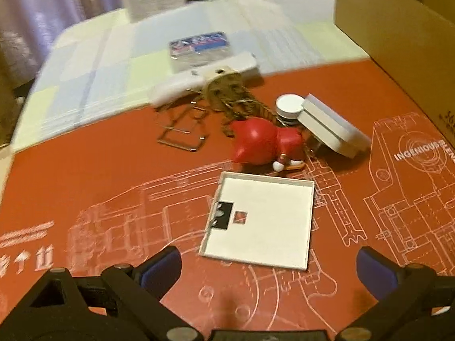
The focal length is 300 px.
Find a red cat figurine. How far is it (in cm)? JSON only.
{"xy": [262, 142], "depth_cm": 26.8}
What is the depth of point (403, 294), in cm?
7.6
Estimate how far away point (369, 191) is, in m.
0.275
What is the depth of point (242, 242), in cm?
24.6
